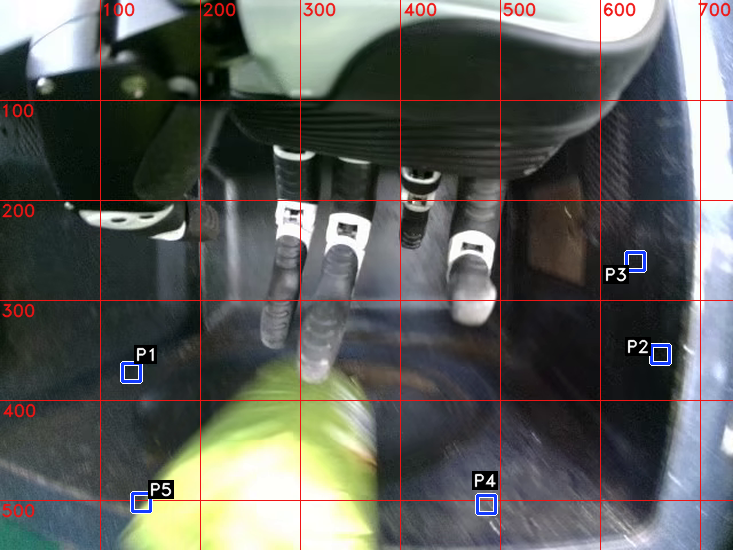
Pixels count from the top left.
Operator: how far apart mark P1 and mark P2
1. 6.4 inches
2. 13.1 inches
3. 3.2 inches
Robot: 2
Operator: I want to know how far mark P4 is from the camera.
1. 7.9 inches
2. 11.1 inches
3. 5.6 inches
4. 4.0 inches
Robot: 3
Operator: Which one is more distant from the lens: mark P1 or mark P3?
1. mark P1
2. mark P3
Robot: 1
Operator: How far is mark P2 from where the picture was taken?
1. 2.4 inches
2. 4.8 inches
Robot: 2
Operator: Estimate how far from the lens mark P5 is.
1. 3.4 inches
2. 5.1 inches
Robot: 2
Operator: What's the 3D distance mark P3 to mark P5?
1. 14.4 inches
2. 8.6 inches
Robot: 2
